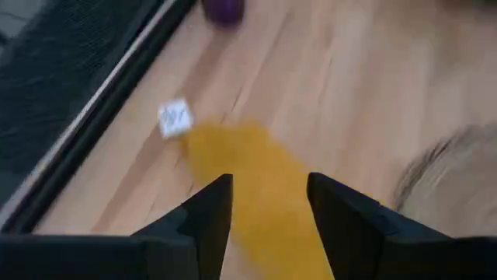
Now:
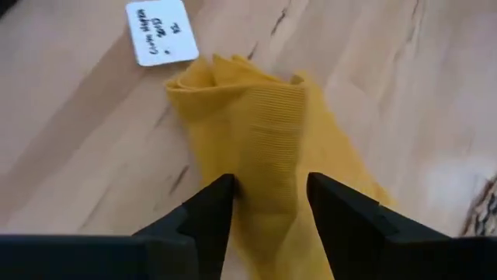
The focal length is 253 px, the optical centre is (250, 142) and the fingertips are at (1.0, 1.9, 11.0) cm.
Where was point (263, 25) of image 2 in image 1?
[230, 96]
